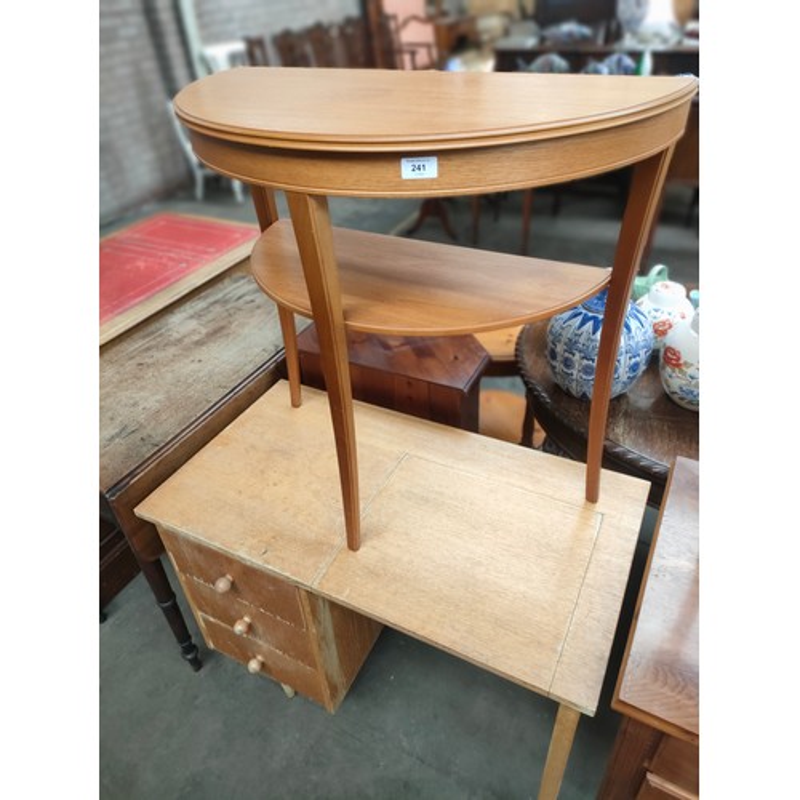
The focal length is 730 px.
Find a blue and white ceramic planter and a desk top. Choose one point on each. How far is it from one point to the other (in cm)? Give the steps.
Blue and white ceramic planter: at (586, 344), depth ≈ 151.5 cm
Desk top: at (424, 536), depth ≈ 141.1 cm
Offset in the image plane ≈ 50.8 cm
Depth offset = 151.5 - 141.1 = 10.4 cm
Total distance = √(offset in the image plane² + depth offset²) = √(50.8² + 10.4²) = 51.9 cm
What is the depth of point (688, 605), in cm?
117.3
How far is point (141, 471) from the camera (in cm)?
149.3
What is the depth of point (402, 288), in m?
1.30
